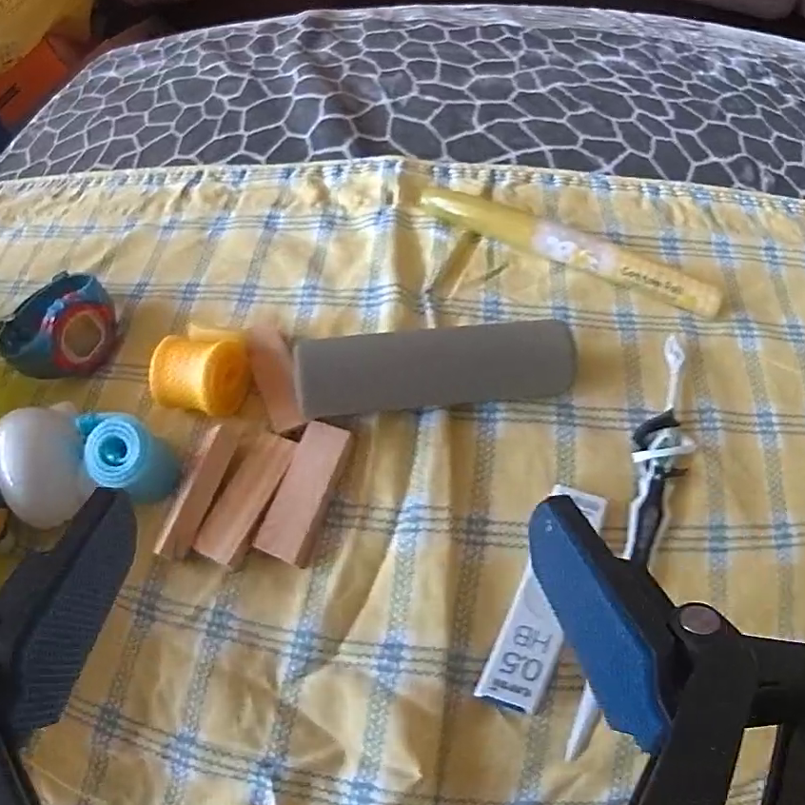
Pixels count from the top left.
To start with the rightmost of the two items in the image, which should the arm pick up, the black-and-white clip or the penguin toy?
the black-and-white clip
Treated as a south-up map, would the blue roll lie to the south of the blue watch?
no
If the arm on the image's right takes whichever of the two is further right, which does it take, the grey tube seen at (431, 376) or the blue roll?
the grey tube
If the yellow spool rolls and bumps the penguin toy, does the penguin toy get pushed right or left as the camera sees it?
left
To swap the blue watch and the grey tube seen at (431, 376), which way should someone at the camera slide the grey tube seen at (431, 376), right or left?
left
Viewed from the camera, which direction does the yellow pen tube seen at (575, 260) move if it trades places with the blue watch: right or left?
left
